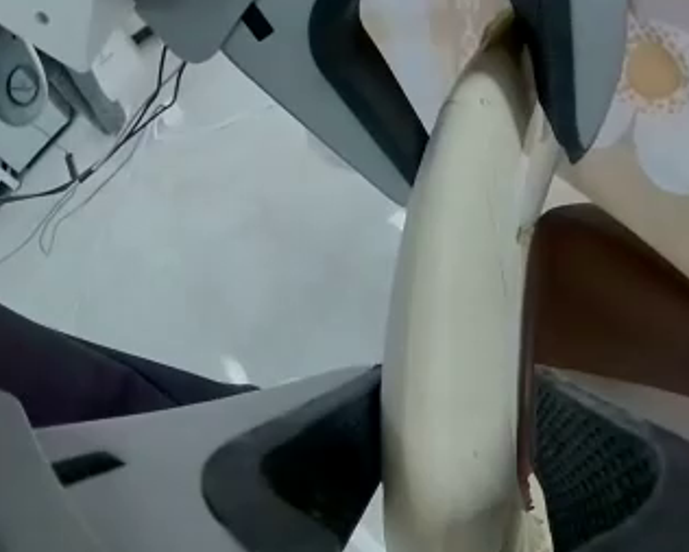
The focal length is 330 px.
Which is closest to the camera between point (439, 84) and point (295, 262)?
Point (439, 84)
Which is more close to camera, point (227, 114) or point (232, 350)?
Point (232, 350)
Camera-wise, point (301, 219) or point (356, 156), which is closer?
Point (356, 156)
